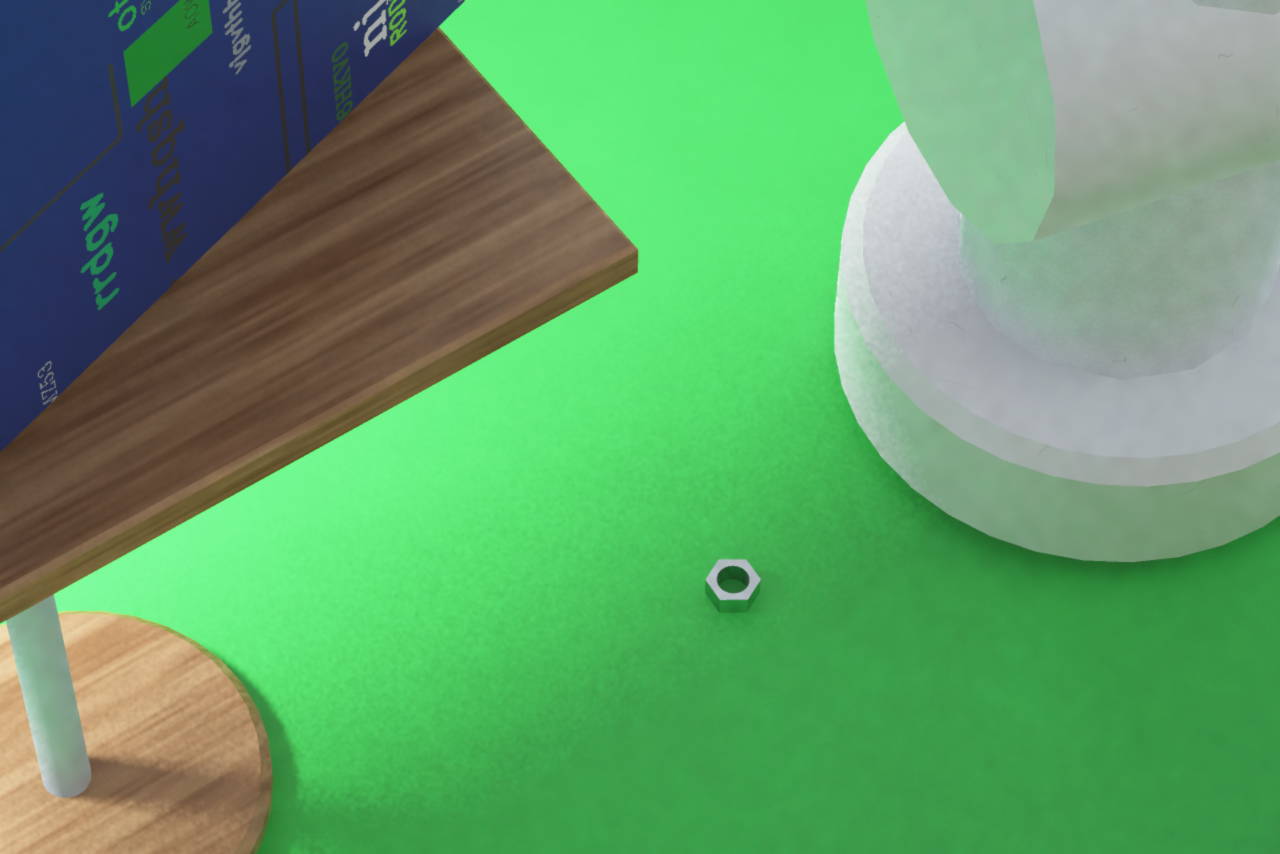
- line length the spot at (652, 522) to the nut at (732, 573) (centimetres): 2.1
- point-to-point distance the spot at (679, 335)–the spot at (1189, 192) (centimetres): 13.6
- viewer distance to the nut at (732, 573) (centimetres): 74.3
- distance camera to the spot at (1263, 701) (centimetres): 73.0
